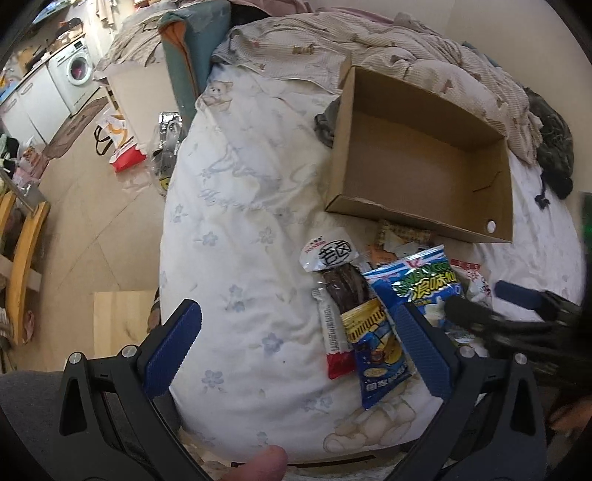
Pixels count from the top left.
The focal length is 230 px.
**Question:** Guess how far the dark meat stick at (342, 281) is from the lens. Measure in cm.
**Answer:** Roughly 24.8 centimetres from the viewpoint.

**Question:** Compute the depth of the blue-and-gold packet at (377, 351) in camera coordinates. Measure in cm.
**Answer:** It's about 18.9 centimetres away.

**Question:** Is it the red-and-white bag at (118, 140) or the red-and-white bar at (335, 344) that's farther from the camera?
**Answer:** The farther one is the red-and-white bag.

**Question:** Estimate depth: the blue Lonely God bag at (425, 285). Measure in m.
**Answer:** The blue Lonely God bag at (425, 285) sits about 0.187 metres away.

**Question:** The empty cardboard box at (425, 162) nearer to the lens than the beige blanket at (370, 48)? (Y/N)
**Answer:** Y

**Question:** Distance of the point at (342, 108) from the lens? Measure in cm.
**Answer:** I'd estimate 26.0 centimetres.

